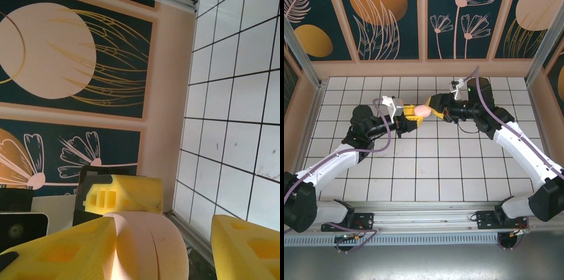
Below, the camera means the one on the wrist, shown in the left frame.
Checking: how far is the case at column 141, row 233 from my camera right now?
1) 1.8 inches
2) 7.5 inches
3) 3.6 inches
4) 15.4 inches
3) 3.6 inches
sideways move needed to align with the case at column 141, row 233?
Left: 0.3 inches.
